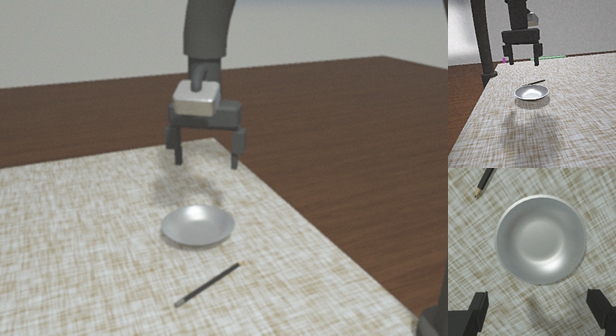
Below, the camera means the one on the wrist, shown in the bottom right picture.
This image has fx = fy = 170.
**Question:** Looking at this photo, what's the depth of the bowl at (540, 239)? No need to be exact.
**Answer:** 23 cm or so.

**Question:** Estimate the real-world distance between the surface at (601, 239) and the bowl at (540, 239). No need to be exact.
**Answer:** Around 9 cm, point to point.

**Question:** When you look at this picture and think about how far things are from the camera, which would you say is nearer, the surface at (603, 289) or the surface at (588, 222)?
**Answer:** Going with the surface at (588, 222).

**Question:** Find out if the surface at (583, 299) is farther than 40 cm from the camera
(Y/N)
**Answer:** N

